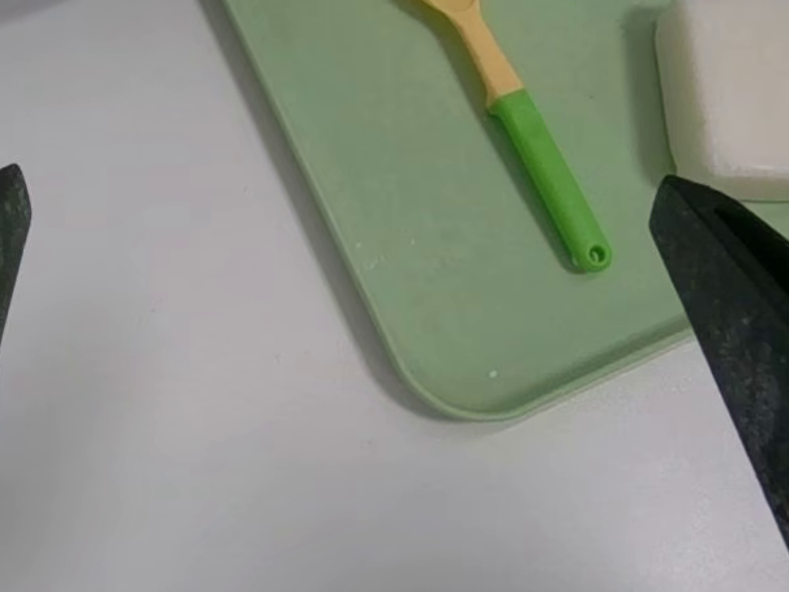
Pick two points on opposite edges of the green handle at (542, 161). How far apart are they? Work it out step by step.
Real size ≈ 7.5 cm
Endpoints: (506, 95), (602, 269)
Size in pixels = √((602 - 506)² + (269 - 95)²) = 199 px
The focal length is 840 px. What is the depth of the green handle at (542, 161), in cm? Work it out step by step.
Depth = focal length · real size / size in pixels = 840 · 7.5 / 199 = 31.7 cm
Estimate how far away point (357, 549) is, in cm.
28.6
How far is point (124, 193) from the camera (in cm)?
32.2
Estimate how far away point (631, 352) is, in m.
0.311
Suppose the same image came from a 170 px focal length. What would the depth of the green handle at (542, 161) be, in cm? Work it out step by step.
Depth = focal length · real size / size in pixels = 170 · 7.5 / 199 = 6.4 cm
